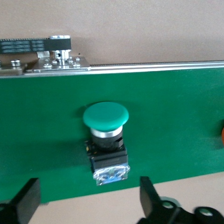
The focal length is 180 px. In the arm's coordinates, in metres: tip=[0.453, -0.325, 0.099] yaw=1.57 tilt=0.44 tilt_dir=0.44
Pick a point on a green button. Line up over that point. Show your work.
Green button: pixel (106, 135)
Where the gripper would land: (86, 158)
Error right in the image ≈ 0.019 m
Error up in the image ≈ 0.038 m
Image right, in the arm's axes = (cos(yaw), sin(yaw)) = (cos(1.57), sin(1.57)) = (0.001, 1.000)
Image up, in the arm's axes = (-sin(yaw), cos(yaw)) = (-1.000, 0.001)
Move = error right × image right + error up × image up = 0.019 × (0.001, 1.000) + 0.038 × (-1.000, 0.001) = (-0.038, 0.019) m
New position = tip + move = (0.453, -0.325) + (-0.038, 0.019) = (0.415, -0.306) m
Length of the move = √((-0.038)² + 0.019²) = 0.042 m
Lined up already (within 0.02 m)? 0.042 ≥ 0.02, so no
